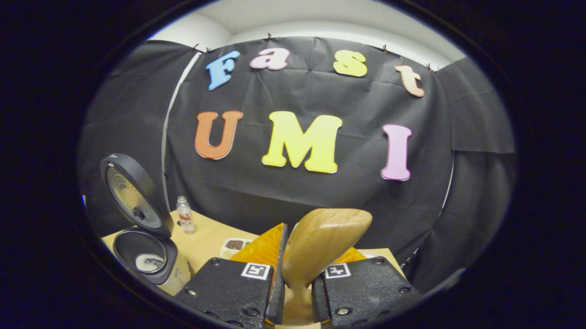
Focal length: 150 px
What's the distance to the surface at (x=315, y=81) from the camera position? Depth: 67.4cm.
Out of the surface at (x=390, y=225) and the surface at (x=234, y=225), which is closer in? That's the surface at (x=390, y=225).
Depth estimate for the surface at (x=308, y=207), please. It's about 66.0cm away.
What's the as-the-crow-flies distance from the surface at (x=390, y=225) to the surface at (x=315, y=81)? Just about 96.3cm.
Okay, the surface at (x=220, y=214) versus the surface at (x=203, y=241): which one's closer to the camera? The surface at (x=203, y=241).
